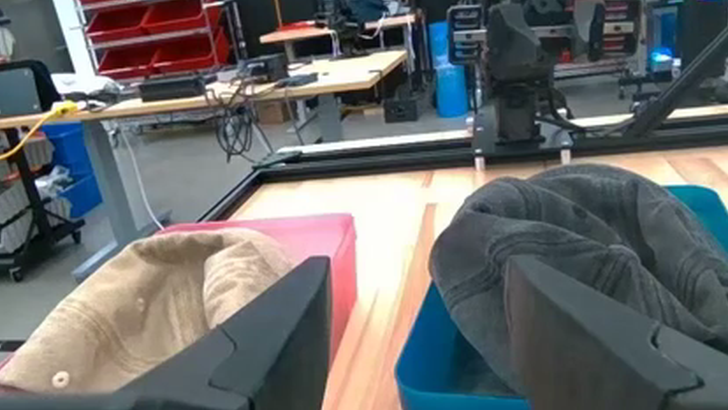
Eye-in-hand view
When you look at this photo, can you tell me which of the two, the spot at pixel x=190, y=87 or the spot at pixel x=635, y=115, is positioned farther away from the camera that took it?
The spot at pixel x=190, y=87.
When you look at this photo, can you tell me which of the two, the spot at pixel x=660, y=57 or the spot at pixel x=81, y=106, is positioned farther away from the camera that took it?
The spot at pixel x=660, y=57.
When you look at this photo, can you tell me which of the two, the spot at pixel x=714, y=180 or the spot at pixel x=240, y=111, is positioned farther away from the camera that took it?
The spot at pixel x=240, y=111.
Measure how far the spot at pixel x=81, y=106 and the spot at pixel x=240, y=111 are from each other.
0.64 meters.
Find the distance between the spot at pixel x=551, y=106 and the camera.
0.73 meters.
